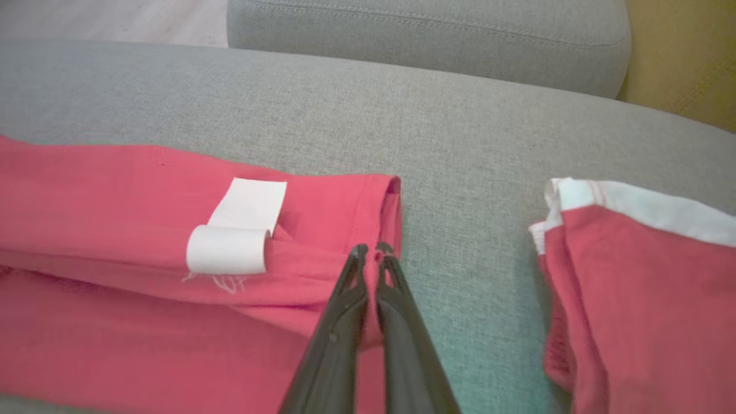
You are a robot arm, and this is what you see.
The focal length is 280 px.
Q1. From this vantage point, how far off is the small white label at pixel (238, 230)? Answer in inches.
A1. 4.1

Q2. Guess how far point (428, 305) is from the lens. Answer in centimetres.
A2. 14.2

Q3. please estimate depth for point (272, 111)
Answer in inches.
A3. 8.1

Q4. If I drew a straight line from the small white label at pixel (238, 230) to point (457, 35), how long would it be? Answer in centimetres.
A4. 35.5

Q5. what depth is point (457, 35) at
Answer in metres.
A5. 0.328

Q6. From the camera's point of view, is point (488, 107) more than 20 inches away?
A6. No

